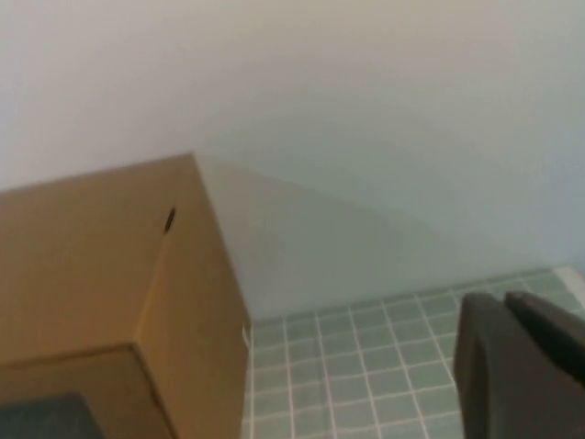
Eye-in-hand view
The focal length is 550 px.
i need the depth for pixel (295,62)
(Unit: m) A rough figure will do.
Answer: 0.62 metres
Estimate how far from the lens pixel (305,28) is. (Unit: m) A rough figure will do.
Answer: 0.60 metres
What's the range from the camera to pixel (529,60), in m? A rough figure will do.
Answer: 0.63 metres
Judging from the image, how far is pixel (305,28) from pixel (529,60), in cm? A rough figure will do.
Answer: 26 centimetres
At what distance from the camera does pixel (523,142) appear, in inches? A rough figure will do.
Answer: 27 inches
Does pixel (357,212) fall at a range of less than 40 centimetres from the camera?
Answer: No
